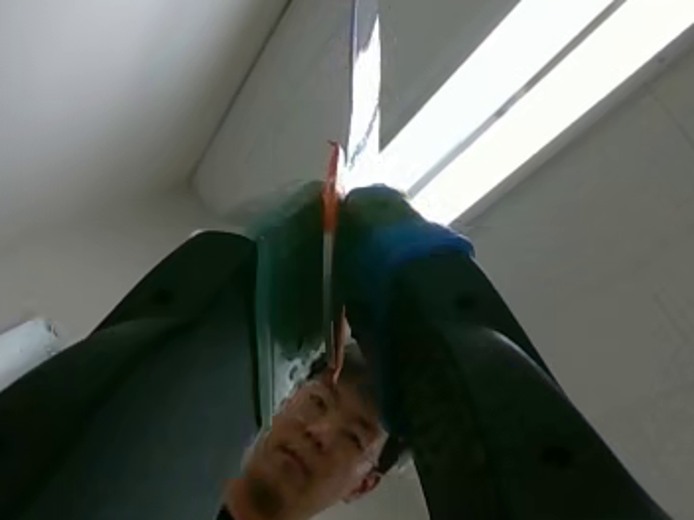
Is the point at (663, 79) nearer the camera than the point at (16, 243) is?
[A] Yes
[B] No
[A] Yes
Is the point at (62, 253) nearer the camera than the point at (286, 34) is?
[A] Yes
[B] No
[B] No
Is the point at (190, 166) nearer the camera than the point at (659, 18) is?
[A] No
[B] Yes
[A] No
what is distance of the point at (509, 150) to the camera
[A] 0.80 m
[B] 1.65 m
[B] 1.65 m
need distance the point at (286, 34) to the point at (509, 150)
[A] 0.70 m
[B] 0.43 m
[A] 0.70 m
